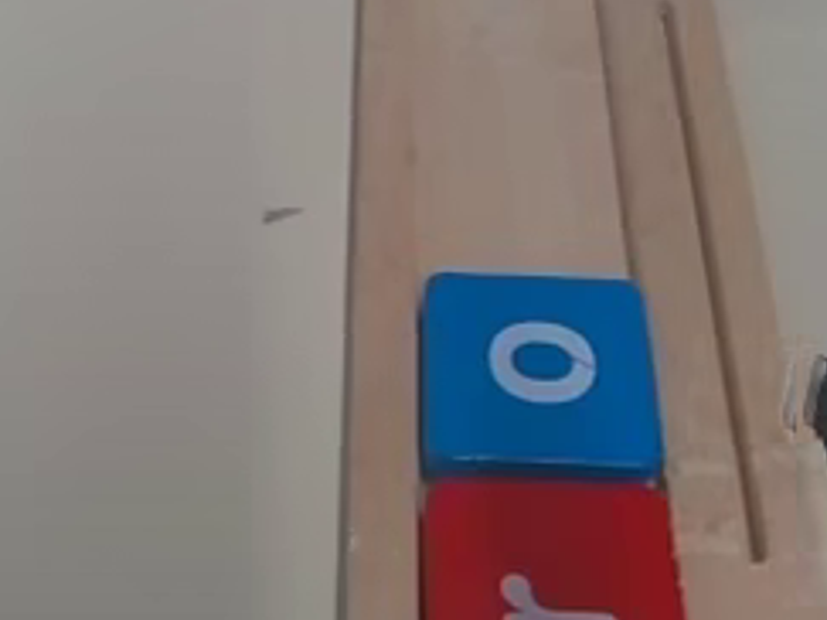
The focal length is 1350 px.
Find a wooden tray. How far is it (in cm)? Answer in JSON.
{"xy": [542, 83], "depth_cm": 22.4}
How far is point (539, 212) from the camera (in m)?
0.206
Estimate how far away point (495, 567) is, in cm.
16.5
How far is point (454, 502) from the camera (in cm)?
17.0
